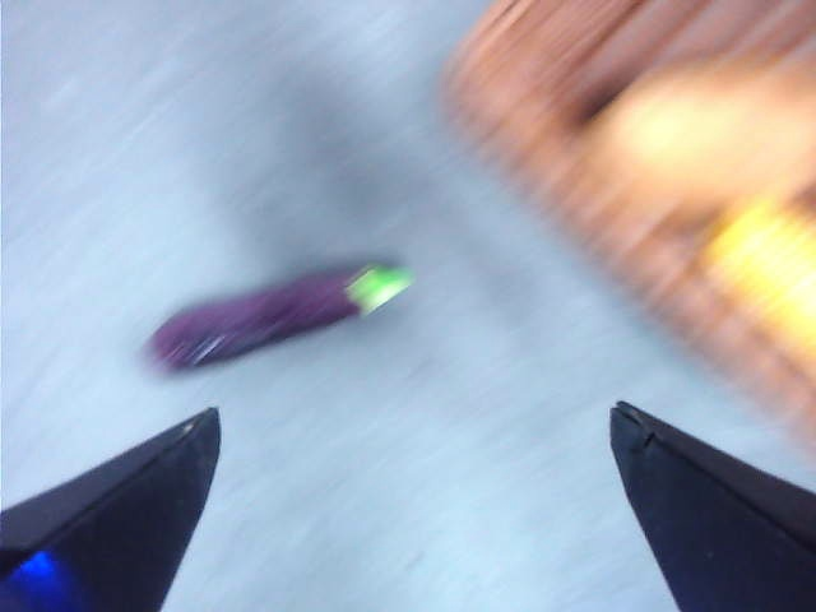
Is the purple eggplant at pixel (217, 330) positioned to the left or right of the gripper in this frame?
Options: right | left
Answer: left
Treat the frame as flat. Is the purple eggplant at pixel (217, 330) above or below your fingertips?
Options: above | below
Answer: above
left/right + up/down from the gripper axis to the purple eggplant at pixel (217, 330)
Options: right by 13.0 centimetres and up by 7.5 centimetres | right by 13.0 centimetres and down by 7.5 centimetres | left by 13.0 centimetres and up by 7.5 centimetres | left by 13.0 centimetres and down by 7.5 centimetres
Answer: left by 13.0 centimetres and down by 7.5 centimetres
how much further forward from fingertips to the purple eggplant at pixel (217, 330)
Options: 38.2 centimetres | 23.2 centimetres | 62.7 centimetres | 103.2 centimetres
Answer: 23.2 centimetres
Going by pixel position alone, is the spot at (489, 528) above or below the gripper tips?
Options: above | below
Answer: below
